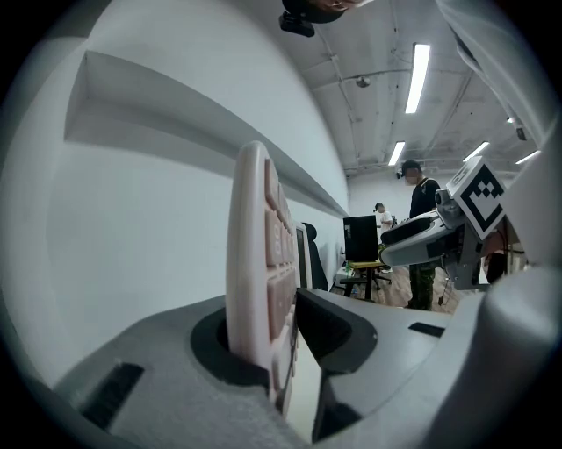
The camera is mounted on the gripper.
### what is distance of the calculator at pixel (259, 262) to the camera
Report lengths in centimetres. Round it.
6 centimeters.

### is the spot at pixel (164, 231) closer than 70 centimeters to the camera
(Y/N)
Y.

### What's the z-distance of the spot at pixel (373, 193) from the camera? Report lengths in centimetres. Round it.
417 centimeters.

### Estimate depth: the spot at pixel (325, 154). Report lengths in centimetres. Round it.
154 centimeters.

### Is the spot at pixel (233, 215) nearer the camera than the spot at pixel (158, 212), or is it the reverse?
The spot at pixel (233, 215).

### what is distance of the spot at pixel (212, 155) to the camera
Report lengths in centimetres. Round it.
45 centimeters.

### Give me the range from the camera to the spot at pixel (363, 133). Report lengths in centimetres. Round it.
255 centimeters.

